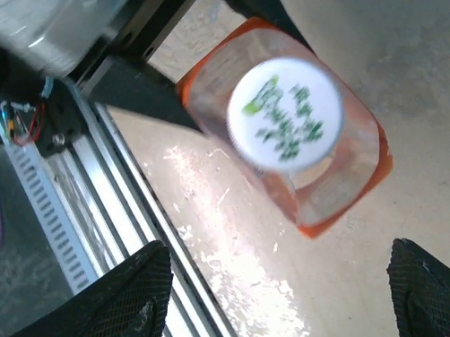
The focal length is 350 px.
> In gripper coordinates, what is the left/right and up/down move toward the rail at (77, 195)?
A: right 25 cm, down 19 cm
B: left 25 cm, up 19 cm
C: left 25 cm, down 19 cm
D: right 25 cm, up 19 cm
C
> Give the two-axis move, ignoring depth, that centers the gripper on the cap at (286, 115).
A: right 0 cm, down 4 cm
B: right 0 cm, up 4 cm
B
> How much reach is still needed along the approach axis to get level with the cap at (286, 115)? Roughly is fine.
1 cm
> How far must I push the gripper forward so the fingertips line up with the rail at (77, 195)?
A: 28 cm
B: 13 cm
A
